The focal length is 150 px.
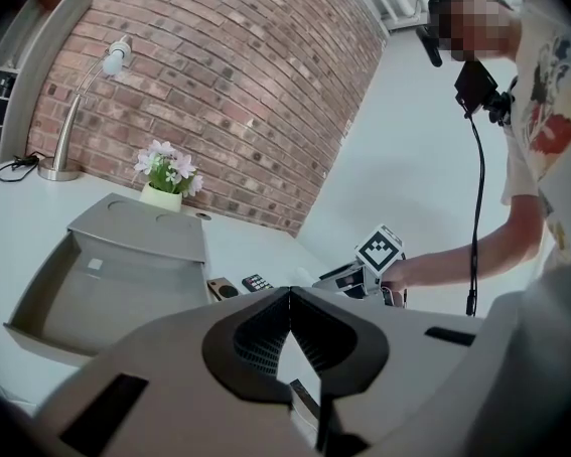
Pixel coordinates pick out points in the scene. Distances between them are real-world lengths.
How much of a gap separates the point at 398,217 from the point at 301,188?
0.501 m

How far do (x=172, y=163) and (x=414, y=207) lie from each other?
2.868 feet

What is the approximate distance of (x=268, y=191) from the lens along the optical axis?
70.4cm

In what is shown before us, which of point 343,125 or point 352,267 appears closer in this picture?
point 352,267

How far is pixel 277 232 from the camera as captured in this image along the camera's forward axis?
0.800 m

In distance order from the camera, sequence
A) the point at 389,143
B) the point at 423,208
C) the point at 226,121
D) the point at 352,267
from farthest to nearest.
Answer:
the point at 389,143
the point at 423,208
the point at 226,121
the point at 352,267

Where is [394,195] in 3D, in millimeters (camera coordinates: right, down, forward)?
(504, -144, 602)

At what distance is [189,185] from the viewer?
0.414 meters

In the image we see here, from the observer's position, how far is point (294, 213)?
856 millimetres

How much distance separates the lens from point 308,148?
27.77 inches

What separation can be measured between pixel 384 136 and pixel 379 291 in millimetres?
811

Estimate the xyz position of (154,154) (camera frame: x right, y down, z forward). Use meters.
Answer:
(-0.321, -0.172, 0.277)

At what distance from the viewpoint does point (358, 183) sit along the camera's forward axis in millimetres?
730

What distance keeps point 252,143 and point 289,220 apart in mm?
458

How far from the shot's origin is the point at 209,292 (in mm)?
242

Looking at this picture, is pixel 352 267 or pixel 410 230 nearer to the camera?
pixel 352 267

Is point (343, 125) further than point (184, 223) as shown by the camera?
Yes

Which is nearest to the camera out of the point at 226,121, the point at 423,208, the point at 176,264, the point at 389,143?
the point at 176,264

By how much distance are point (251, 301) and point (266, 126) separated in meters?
0.659

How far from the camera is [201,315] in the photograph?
0.069 metres

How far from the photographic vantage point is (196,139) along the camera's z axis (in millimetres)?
444

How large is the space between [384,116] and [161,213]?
110.0cm

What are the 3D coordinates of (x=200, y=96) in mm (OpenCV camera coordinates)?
(-298, -451, 373)
